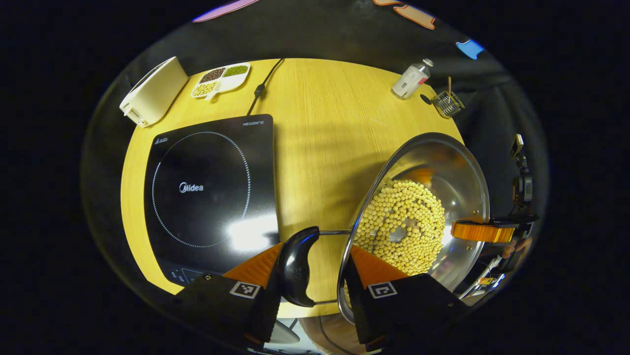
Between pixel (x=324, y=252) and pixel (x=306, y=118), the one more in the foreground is pixel (x=324, y=252).
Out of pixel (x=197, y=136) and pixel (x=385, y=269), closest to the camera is pixel (x=385, y=269).
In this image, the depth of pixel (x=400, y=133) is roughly 0.289 metres.
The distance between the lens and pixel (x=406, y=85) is 0.276 metres.
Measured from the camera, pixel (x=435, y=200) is 0.184 metres away.
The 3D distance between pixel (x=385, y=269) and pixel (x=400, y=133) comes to 0.306 metres.
